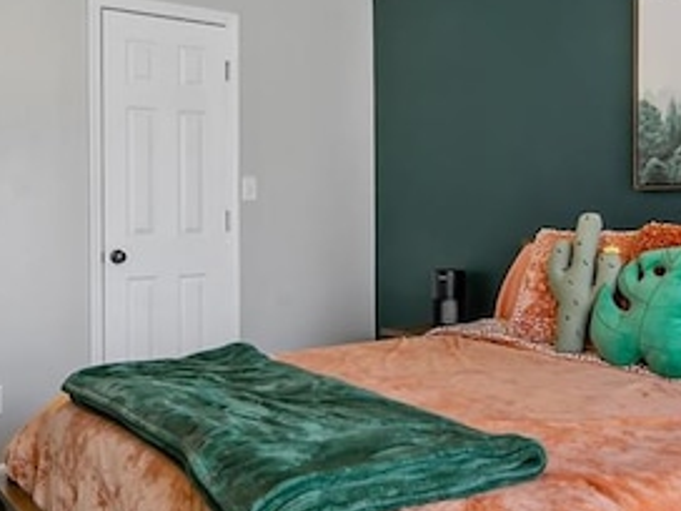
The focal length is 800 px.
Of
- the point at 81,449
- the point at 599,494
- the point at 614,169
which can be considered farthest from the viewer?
the point at 614,169

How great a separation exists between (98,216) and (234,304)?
2.79 feet

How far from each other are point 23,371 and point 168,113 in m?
1.39

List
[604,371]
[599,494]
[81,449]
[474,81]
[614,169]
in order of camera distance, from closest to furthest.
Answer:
[599,494], [81,449], [604,371], [614,169], [474,81]

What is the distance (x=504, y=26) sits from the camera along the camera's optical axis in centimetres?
381

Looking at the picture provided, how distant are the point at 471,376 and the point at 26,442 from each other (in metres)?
1.23

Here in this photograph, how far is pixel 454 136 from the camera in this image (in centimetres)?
414

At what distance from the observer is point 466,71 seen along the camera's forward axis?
4.04 meters

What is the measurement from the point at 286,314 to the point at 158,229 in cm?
88

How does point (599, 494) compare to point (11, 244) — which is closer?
point (599, 494)

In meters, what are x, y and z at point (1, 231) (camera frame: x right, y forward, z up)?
(-1.46, 3.55, 0.11)

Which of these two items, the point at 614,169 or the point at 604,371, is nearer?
the point at 604,371

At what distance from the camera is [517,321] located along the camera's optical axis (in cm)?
288

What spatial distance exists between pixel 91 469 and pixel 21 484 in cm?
51

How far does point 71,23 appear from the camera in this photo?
369cm

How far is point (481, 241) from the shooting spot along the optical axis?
4018 mm

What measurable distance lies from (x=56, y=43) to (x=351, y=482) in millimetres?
3010

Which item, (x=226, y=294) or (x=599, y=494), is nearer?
(x=599, y=494)

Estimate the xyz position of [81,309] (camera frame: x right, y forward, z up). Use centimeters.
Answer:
(-119, 377, -25)

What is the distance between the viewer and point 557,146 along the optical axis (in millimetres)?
3579

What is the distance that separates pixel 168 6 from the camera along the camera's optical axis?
396 cm

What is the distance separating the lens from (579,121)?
3.47m

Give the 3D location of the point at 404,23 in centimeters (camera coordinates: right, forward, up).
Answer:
(37, 446, 131)
